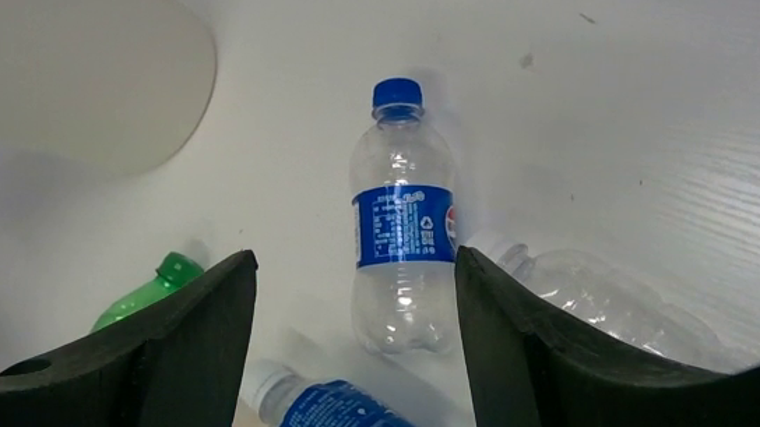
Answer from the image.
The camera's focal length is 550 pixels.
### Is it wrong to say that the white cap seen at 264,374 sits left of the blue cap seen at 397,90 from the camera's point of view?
no

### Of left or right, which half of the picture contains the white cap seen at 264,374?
left

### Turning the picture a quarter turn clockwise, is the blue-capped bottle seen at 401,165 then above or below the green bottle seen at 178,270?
below

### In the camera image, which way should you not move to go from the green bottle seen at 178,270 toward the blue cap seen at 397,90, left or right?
left

